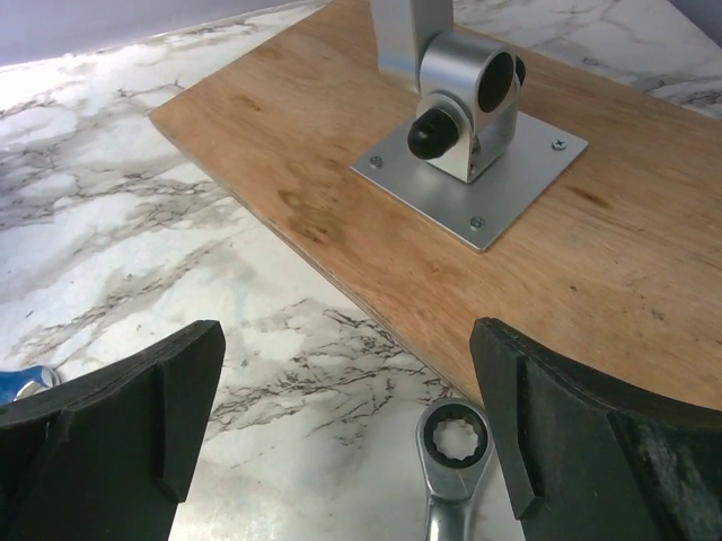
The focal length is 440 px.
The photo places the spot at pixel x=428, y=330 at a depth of 20.7 cm.
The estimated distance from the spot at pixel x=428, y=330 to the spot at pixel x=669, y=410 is 13.7 cm.
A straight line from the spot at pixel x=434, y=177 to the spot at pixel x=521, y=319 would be 9.6 cm long.
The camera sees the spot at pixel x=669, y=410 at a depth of 7.1 cm.
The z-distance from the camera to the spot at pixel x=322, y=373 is 21.6 cm.
